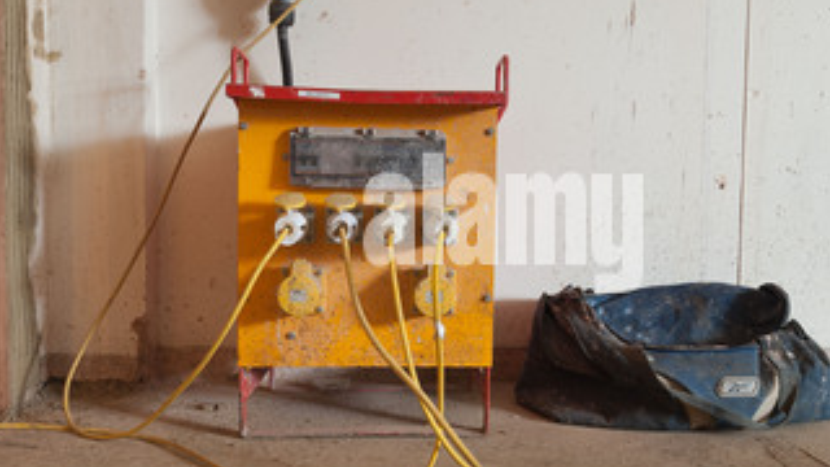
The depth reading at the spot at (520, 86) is 5.4 ft.
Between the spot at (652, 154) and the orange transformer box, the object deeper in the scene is the spot at (652, 154).
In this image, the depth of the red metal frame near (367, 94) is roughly 4.1 ft.
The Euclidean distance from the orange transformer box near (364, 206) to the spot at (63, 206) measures 2.2 ft.
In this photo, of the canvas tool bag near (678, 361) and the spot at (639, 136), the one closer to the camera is the canvas tool bag near (678, 361).
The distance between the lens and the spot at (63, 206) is 5.1 ft.
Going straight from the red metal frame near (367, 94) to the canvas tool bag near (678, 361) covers 2.1 ft.
